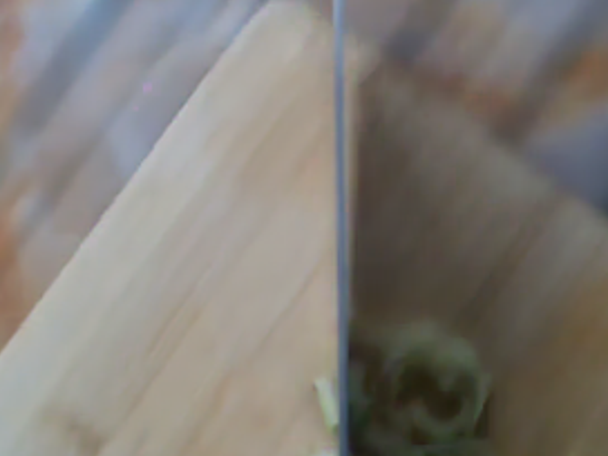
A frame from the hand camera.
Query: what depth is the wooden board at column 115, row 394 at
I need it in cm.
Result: Roughly 28.2 centimetres from the viewpoint.
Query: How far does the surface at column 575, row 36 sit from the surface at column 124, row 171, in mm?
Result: 139 millimetres or so.
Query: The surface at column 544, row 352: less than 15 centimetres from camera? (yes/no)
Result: No.
